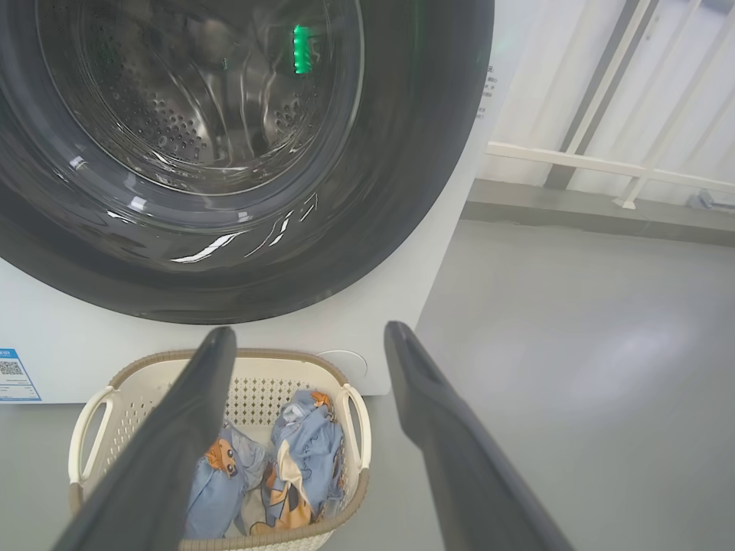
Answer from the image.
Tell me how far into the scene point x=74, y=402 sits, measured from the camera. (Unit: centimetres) Approximately 47.8 cm.
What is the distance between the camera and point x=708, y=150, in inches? 66.3 in, roughly.
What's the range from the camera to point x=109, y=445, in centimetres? 37.7 cm or so.
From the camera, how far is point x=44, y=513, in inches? That's 15.0 in.
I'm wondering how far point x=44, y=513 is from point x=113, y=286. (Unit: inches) About 12.0 in.
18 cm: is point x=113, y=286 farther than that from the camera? Yes
